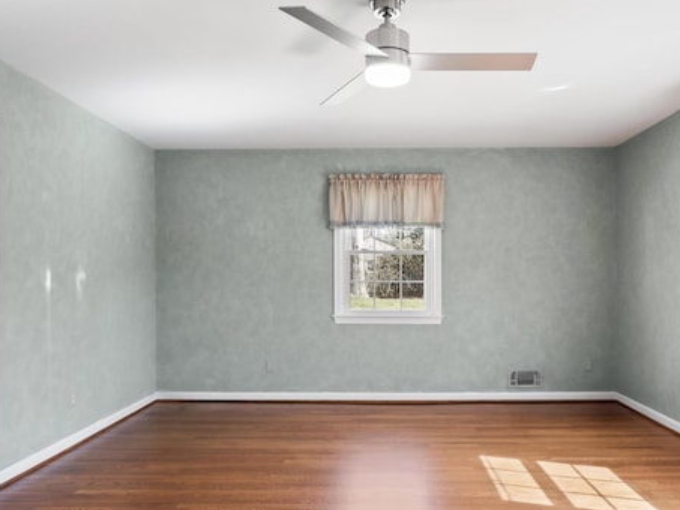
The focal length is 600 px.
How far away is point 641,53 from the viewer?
11.2 feet

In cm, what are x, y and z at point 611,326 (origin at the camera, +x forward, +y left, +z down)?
(580, -271, 71)

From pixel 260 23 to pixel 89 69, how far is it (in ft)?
4.54

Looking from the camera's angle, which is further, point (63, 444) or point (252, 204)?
point (252, 204)

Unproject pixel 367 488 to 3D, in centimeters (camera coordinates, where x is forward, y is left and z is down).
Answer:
(339, -16, 135)

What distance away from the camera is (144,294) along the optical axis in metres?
5.88

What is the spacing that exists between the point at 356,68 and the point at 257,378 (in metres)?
3.41

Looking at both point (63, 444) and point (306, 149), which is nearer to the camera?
point (63, 444)

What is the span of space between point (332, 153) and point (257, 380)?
239 cm

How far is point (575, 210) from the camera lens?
5.85m

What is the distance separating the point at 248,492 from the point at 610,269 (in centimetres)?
423

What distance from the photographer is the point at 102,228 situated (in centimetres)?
505

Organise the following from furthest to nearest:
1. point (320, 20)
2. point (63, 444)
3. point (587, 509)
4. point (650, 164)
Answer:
point (650, 164) > point (63, 444) > point (587, 509) > point (320, 20)

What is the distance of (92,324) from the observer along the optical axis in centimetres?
482

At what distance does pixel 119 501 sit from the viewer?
3.29m

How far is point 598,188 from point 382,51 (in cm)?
392

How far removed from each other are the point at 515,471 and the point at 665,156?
2.91 m

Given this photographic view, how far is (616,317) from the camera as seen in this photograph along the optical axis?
575 centimetres

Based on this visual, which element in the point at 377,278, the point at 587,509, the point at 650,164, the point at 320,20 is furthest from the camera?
the point at 377,278

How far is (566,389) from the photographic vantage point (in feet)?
18.9

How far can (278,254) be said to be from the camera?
19.8 ft

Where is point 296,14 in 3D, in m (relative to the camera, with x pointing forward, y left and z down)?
(2.43, 0.17, -0.94)
